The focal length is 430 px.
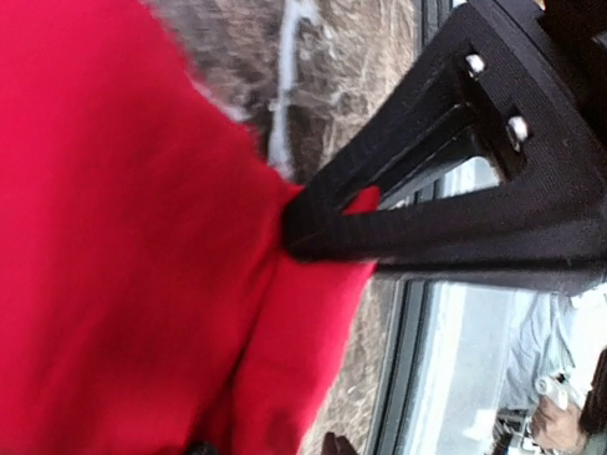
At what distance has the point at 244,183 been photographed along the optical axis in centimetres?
9.1

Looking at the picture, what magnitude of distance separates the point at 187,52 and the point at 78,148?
0.130 ft

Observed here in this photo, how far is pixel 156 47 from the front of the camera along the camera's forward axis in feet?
0.23

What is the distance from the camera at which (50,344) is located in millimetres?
57

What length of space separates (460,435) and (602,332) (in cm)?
60.8

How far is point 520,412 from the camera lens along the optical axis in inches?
31.97

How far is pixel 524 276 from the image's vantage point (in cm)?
8.6

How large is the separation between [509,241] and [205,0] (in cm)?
8.5

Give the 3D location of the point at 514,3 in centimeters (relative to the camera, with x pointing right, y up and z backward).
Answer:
(5.2, 5.3, -8.5)

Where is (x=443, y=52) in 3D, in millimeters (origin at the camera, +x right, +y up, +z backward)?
(35, 42, -94)

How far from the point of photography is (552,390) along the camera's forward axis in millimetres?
752

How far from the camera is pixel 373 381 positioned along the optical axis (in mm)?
176

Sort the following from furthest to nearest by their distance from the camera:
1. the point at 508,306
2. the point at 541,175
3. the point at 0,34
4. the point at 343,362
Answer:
the point at 508,306
the point at 343,362
the point at 541,175
the point at 0,34

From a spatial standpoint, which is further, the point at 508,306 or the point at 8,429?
the point at 508,306

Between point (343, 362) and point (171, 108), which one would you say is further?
point (343, 362)

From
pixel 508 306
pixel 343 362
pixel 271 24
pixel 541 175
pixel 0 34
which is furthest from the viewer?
pixel 508 306

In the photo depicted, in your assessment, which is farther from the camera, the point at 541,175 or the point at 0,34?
the point at 541,175

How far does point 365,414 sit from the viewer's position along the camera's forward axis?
0.17 metres

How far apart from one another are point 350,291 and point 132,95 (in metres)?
0.07

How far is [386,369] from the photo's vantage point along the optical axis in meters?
0.19

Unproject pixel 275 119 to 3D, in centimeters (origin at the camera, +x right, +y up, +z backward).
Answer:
(-0.7, 2.9, -11.3)

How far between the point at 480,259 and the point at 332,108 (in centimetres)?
7.5

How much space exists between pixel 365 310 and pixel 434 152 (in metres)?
0.08
